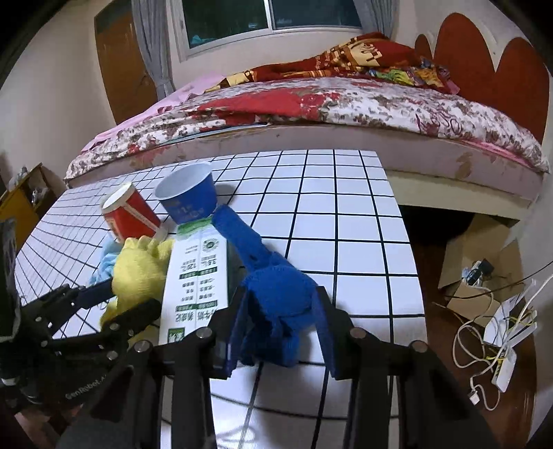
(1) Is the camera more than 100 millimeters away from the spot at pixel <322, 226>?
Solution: yes
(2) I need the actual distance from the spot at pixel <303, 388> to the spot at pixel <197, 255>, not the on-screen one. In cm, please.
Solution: Best guess: 12.4 centimeters.
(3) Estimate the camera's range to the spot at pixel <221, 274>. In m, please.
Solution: Depth: 0.141 meters.
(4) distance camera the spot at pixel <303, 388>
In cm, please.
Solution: Close to 11.2 centimeters.
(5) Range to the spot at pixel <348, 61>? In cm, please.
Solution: Close to 81.4 centimeters.
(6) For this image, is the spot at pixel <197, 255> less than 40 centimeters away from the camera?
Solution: yes
